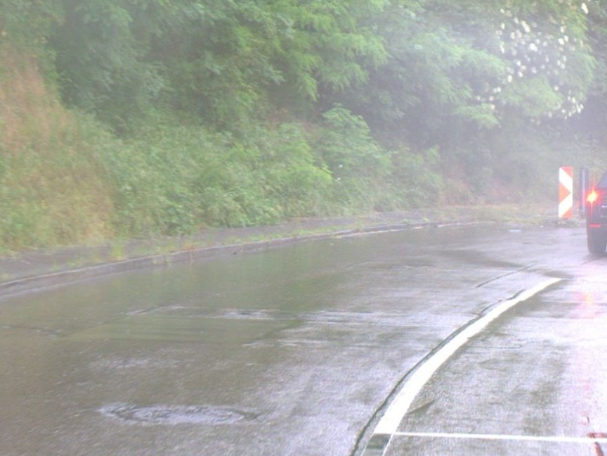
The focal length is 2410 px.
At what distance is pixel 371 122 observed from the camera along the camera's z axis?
45.1m

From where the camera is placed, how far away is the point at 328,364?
57.8 ft

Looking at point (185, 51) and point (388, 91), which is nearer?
point (185, 51)

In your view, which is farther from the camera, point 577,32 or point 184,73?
point 577,32

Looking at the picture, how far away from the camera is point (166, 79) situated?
124 ft

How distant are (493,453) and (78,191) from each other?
66.6 ft

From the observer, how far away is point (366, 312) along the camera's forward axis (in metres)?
23.5

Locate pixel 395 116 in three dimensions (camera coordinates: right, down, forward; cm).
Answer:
(186, -222, 4856)

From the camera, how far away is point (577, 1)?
2047 inches

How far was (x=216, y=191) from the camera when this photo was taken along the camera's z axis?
36528 mm

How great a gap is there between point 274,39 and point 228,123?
5.73ft

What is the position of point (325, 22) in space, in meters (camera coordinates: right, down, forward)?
(0.43, -3.93, 46.28)

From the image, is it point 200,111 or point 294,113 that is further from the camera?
point 294,113

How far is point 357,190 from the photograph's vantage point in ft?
146

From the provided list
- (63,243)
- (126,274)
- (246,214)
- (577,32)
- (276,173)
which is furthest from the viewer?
(577,32)

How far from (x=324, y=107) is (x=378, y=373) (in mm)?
30336

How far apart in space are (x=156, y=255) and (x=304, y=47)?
1544 centimetres

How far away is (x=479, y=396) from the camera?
15.8 m

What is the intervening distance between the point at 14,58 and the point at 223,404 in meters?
18.4

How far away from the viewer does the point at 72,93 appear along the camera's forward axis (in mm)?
34420

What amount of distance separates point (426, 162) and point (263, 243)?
538 inches

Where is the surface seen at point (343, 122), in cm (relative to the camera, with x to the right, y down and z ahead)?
(79, -208, 4789)

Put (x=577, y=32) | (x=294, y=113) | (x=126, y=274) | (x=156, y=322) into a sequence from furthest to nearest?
(x=577, y=32) > (x=294, y=113) > (x=156, y=322) > (x=126, y=274)
